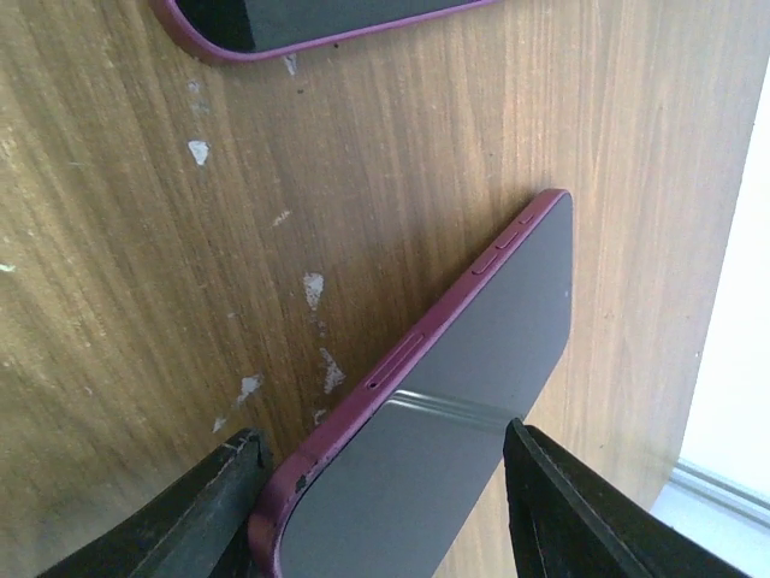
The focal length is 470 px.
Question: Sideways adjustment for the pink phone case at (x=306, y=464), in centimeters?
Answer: About 1.5 centimeters to the left.

